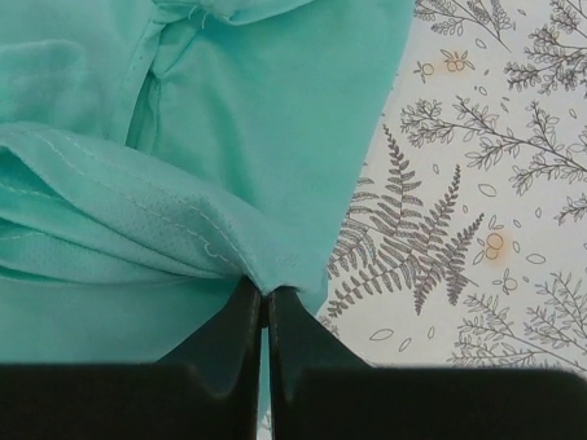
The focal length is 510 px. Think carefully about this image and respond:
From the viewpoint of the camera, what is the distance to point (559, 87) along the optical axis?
10.46 inches

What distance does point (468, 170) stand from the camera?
26.3 centimetres

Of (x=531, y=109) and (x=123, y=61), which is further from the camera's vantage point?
(x=531, y=109)

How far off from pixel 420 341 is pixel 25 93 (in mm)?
212

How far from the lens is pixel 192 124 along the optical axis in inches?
9.20

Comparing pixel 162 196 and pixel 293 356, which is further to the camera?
pixel 162 196

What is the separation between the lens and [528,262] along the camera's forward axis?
27.0 centimetres

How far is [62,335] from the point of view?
138 mm

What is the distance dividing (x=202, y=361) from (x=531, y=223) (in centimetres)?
23.5

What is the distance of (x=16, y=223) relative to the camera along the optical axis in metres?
0.126

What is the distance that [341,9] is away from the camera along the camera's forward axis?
0.785 feet

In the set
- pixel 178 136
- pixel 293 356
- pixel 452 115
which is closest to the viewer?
pixel 293 356

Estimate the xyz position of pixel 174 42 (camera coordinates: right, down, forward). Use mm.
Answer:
(-53, -79, 221)

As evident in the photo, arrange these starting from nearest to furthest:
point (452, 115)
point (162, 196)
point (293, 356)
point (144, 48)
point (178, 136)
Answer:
point (293, 356), point (162, 196), point (144, 48), point (178, 136), point (452, 115)

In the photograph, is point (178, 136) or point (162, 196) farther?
point (178, 136)

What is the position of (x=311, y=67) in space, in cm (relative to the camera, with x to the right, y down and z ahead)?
(0.8, -7.3, 24.2)

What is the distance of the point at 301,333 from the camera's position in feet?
0.309

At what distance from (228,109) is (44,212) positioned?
123 mm

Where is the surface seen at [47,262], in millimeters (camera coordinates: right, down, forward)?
(-62, 11, 125)

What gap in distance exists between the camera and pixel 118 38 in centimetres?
21.1

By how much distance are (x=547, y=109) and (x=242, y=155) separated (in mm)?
159

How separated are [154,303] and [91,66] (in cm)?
12.3
